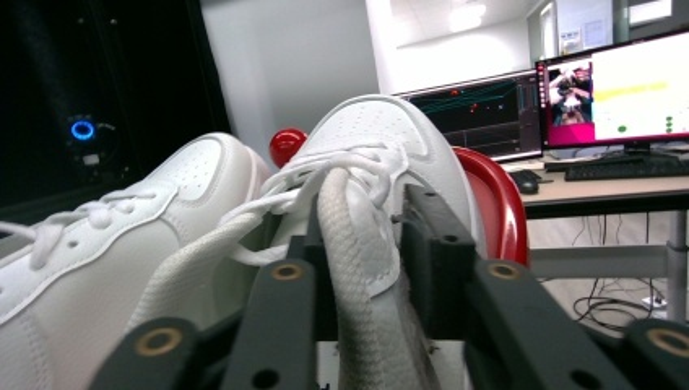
**Question:** Let me check the distance from the red knob at <288, 145> to pixel <181, 34>. I need it in metres. Format: JSON
**Answer:** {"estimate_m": 1.40}

**Question:** If I'm looking through this camera, how far away is the red knob at <288, 145>? I need it in metres. Format: JSON
**Answer:** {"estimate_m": 0.25}

**Question:** Need depth of pixel <528, 137> from the camera. I need it in metres. Format: JSON
**Answer:** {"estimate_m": 1.47}

**Question:** i need the depth for pixel <462, 119>
I need it in metres. Format: JSON
**Answer:** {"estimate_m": 1.48}

**Question:** Checking: how far is pixel <462, 119> from pixel <493, 43>? I need it in metres. Format: JSON
**Answer:** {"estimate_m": 3.38}

